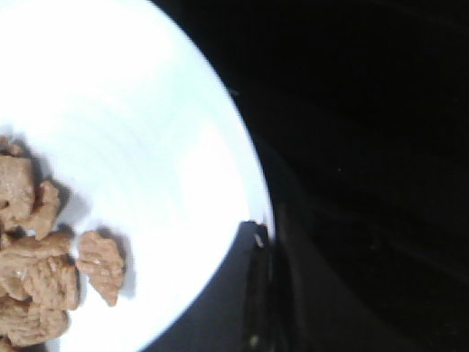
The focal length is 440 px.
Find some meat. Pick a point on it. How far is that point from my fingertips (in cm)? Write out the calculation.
Where the fingertips would meet: at (274, 253), depth: about 11.7 cm
Meat: at (99, 260), depth: about 15.0 cm
Ahead = object depth - fingertip depth = 15.0 - 11.7 = 3.3 cm
Right of the fingertips: about -5.8 cm
Down from the fingertips: about 1.1 cm
Total distance = sqrt(ahead^2 + right^2 + down^2) = sqrt(3.3^2 + (-5.8)^2 + 1.1^2) = 6.8 cm
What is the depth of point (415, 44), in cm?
21.3
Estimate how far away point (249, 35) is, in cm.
22.5
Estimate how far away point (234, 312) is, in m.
0.073
